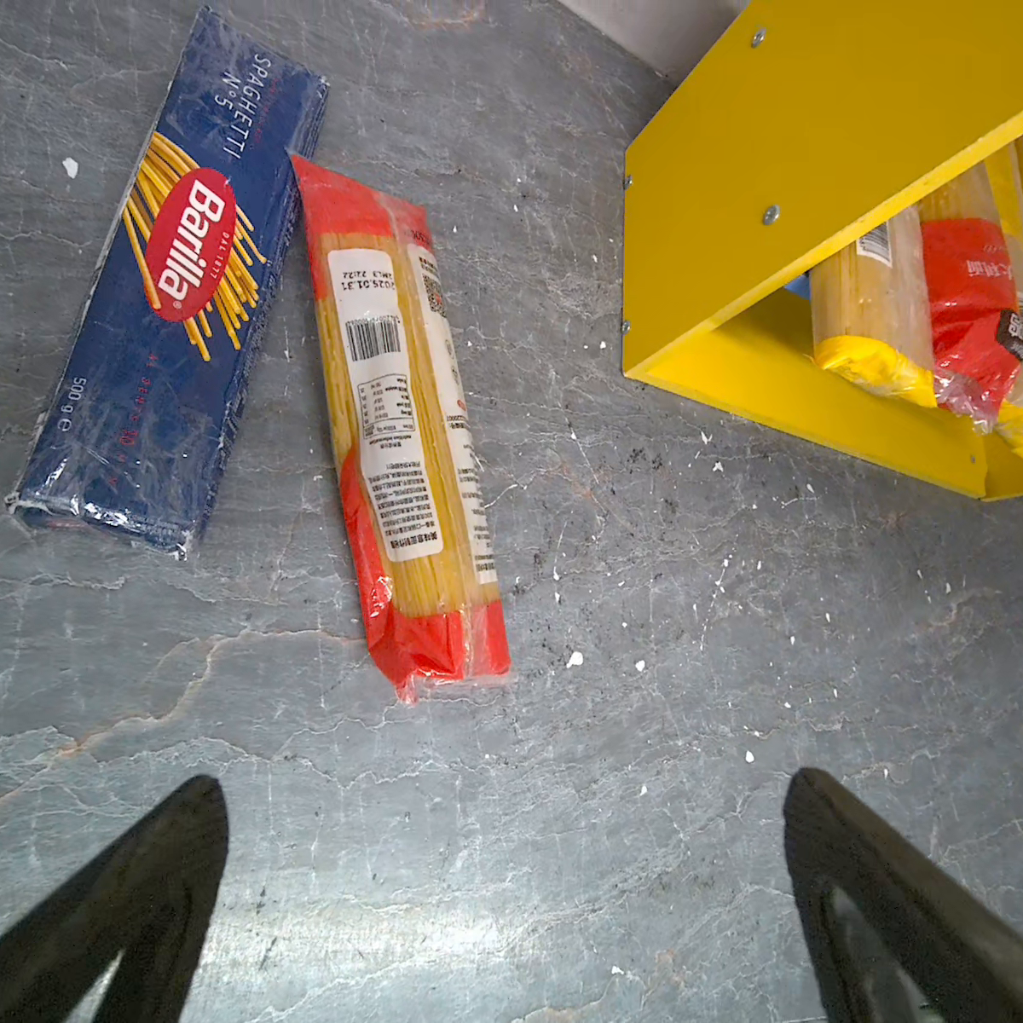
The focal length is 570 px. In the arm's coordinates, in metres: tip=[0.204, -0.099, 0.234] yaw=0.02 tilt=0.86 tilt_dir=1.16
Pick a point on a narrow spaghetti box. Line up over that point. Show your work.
Narrow spaghetti box: pixel (182, 283)
Going straight down, the gripper lands at: (303, 719)
Error right in the image ≈ -0.078 m
Error up in the image ≈ 0.187 m
Image right, in the arm's axes = (cos(yaw), sin(yaw)) = (cos(0.02), sin(0.02)) = (1.000, 0.020)
Image up, in the arm's axes = (-sin(yaw), cos(yaw)) = (-0.020, 1.000)
Move = error right × image right + error up × image up = -0.078 × (1.000, 0.020) + 0.187 × (-0.020, 1.000) = (-0.082, 0.185) m
New position = tip + move = (0.204, -0.099) + (-0.082, 0.185) = (0.122, 0.086) m
Length of the move = √((-0.082)² + 0.185²) = 0.202 m
Lined up before moving (within 0.02 m)? 0.202 ≥ 0.02, so no
